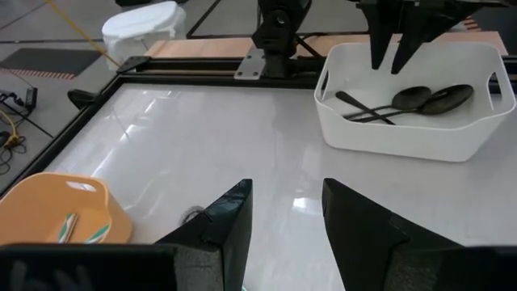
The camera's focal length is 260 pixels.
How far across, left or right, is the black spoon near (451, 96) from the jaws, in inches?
right by 9.7 inches
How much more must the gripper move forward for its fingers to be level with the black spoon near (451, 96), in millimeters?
256 millimeters
